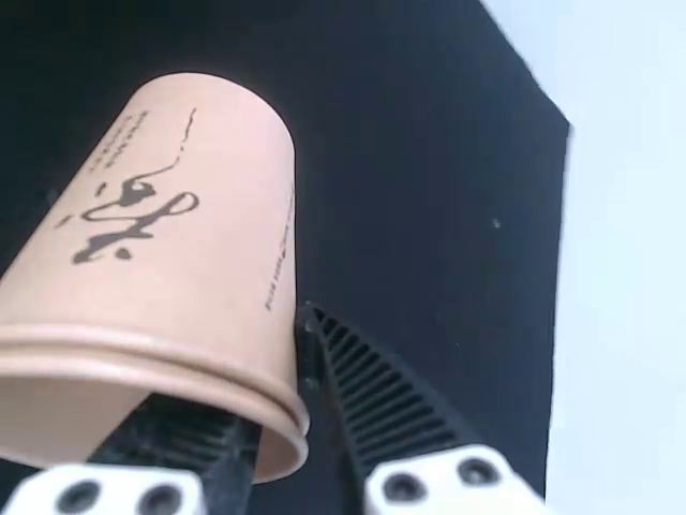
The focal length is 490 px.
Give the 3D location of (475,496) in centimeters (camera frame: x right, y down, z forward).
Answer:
(2.1, 3.7, 7.4)

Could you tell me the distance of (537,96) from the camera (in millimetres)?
527

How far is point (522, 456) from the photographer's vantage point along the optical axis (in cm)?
41.3

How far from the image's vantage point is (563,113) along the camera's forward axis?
1.908 feet

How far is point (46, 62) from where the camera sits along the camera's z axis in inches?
7.72

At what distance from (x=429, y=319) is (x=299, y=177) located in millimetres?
144

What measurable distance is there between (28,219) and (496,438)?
1.173 feet

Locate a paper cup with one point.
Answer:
(173, 279)

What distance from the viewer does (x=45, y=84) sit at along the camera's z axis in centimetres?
19.5

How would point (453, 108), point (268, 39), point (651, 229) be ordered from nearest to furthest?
point (268, 39), point (453, 108), point (651, 229)

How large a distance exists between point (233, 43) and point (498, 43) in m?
0.319

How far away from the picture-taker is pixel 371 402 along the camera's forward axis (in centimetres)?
9.6

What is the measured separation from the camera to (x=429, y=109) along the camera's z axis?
38.2cm

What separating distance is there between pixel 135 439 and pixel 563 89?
62.7cm

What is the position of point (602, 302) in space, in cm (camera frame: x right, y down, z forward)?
(29.1, 5.6, 53.6)

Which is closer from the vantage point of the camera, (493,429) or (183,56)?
(183,56)

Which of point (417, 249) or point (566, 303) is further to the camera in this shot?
point (566, 303)

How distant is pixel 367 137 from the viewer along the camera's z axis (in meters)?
0.328
